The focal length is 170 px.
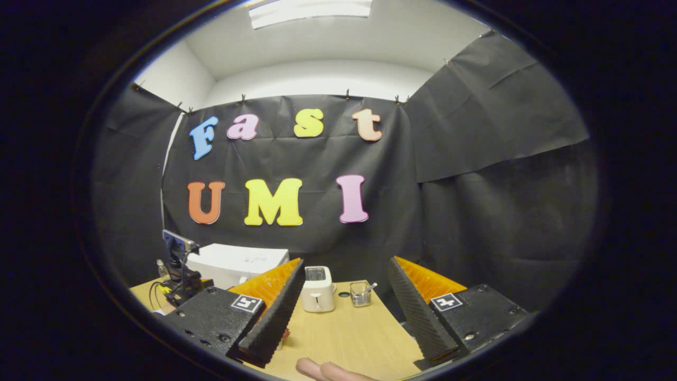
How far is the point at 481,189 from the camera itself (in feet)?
1.781

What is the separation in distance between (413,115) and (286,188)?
102.6 centimetres

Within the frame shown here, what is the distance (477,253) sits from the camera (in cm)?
52.0

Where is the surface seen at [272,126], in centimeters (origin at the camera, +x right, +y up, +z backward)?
(-45.3, 51.7, -99.5)

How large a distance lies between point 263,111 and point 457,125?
1.221m

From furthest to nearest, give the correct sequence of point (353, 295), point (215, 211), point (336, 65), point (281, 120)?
point (336, 65), point (281, 120), point (215, 211), point (353, 295)

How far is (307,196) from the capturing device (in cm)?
97.0

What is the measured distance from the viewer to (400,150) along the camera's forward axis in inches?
40.53

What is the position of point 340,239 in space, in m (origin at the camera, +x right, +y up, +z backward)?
(0.003, -0.302, -0.942)

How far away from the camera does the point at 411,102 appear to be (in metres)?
1.009

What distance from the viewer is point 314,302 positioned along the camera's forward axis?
0.508 m

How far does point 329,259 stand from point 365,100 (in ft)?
4.241

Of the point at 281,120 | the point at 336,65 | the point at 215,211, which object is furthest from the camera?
the point at 336,65

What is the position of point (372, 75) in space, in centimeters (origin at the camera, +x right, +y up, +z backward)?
(30.9, 126.6, -120.5)

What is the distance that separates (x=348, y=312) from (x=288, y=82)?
5.771 feet

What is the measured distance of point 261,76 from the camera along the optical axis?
3.583ft

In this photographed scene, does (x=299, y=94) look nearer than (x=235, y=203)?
No

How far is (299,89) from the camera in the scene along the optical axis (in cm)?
108.4

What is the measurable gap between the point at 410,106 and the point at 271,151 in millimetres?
1053

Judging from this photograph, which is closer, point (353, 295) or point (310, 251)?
point (353, 295)

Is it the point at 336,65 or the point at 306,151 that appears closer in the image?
the point at 306,151

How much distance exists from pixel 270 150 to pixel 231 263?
0.776 meters

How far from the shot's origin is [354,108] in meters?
1.093
